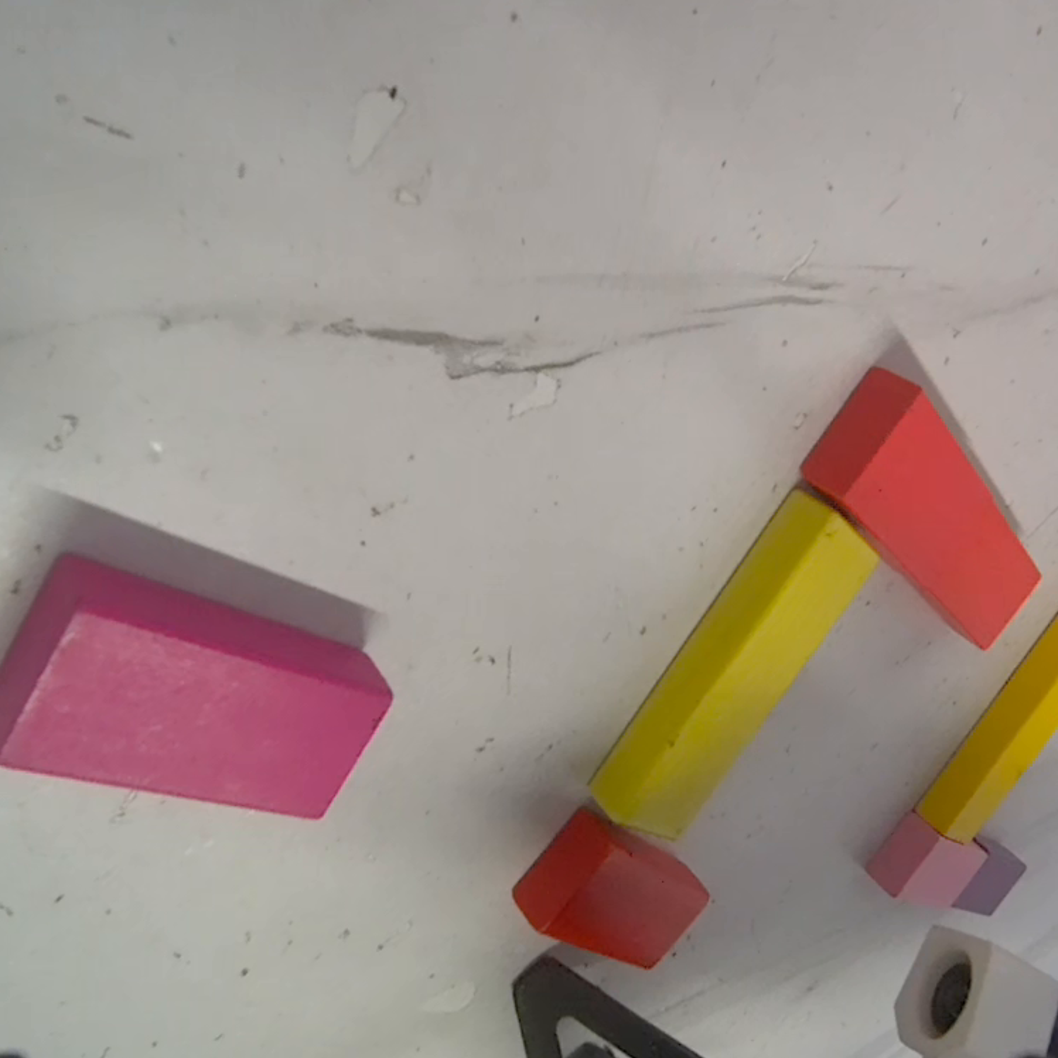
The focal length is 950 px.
Q: Figure out the length of the magenta block at 150,685.
A: 6.0 centimetres
Q: Before I go further, how long is the long yellow block at 801,573?
A: 8.9 centimetres
Q: Distance of the long yellow block at 801,573 from the lens?
A: 22.9 centimetres
Q: dist the long yellow block at 801,573 to the magenta block at 150,685?
A: 14.9 centimetres
Q: The magenta block at 150,685 or the red block at 886,461, which one's closer?
A: The magenta block
